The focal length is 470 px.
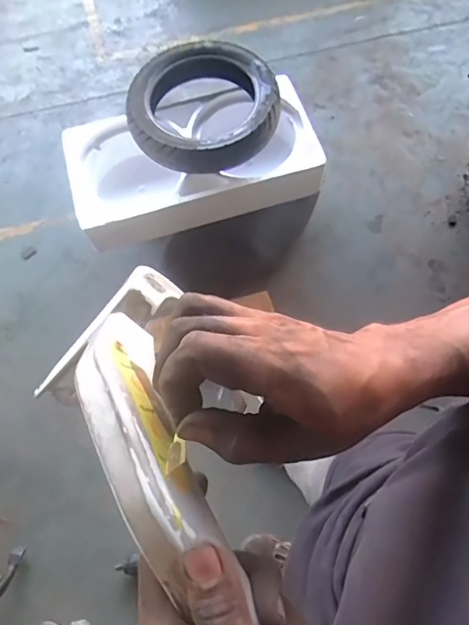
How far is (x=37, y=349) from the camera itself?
5.304ft

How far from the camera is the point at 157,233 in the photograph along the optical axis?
1.367 m

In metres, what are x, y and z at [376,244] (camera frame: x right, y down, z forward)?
(0.486, -0.233, 1.605)

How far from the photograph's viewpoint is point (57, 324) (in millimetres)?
1672

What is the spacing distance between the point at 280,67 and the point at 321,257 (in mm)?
812

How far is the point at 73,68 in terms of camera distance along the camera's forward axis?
2041 mm

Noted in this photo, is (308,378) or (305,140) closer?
(308,378)

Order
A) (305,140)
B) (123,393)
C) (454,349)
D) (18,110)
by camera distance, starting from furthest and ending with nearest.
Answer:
1. (18,110)
2. (305,140)
3. (454,349)
4. (123,393)

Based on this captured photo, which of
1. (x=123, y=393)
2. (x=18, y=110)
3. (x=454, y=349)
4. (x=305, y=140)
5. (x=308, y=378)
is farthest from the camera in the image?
(x=18, y=110)

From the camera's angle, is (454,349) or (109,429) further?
(454,349)

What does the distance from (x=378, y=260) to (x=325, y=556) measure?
125.9 cm

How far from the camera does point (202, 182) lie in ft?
4.286

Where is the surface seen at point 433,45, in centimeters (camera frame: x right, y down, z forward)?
(83.7, -112.2, 197.3)

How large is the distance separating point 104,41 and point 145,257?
1.283m

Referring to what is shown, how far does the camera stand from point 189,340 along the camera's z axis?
216 millimetres

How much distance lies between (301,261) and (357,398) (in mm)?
1380

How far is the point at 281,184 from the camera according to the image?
130.6cm

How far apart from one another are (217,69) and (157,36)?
3.273 feet

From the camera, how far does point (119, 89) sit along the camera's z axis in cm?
205.5

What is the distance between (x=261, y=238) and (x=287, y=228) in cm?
10.6

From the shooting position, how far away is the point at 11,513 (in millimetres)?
1337

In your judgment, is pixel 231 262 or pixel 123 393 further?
pixel 231 262

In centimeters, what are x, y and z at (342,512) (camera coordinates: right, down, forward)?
(11.2, 20.8, 48.9)
